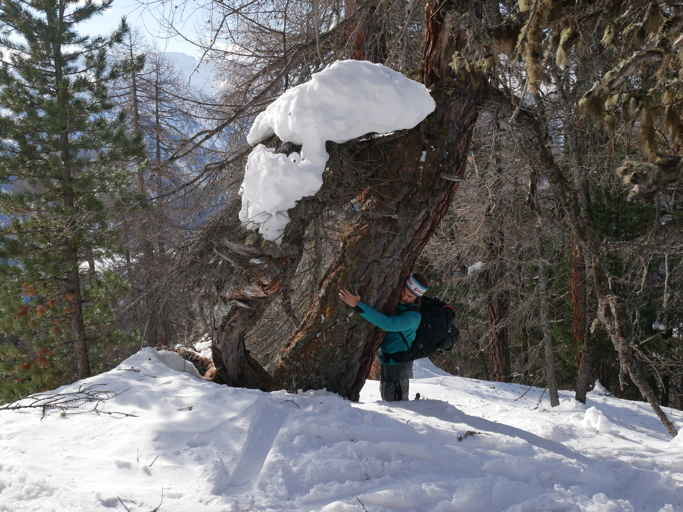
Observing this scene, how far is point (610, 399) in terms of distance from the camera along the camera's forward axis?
7.44 m

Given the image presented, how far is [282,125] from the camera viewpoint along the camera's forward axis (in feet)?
11.0

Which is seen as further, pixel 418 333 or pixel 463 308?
pixel 463 308

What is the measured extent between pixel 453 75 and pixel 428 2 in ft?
2.60

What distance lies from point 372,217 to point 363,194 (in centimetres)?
35

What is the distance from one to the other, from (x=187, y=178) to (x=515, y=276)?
6.41m

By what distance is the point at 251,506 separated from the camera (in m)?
2.22

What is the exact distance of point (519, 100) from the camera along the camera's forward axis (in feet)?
11.9

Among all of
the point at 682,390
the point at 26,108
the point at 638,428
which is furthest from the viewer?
the point at 682,390

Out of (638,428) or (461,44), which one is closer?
(461,44)

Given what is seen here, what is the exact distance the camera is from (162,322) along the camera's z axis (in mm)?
13422

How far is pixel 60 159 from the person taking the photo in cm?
793

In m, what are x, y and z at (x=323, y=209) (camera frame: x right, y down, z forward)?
(-0.16, -0.41, 3.64)

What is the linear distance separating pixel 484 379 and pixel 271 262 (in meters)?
14.4

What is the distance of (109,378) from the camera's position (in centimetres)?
370

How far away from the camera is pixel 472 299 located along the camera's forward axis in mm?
10711

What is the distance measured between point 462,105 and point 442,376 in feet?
21.2

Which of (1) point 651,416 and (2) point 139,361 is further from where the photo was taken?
(1) point 651,416

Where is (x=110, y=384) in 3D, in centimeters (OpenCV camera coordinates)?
(-196, 109, 356)

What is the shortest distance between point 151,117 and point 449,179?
14501 mm

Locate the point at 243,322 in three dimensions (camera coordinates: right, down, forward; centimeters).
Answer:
(-96, 65, 410)

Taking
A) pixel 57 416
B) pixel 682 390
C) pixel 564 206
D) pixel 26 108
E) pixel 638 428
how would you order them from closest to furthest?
pixel 57 416, pixel 564 206, pixel 638 428, pixel 26 108, pixel 682 390

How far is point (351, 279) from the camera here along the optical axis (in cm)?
377
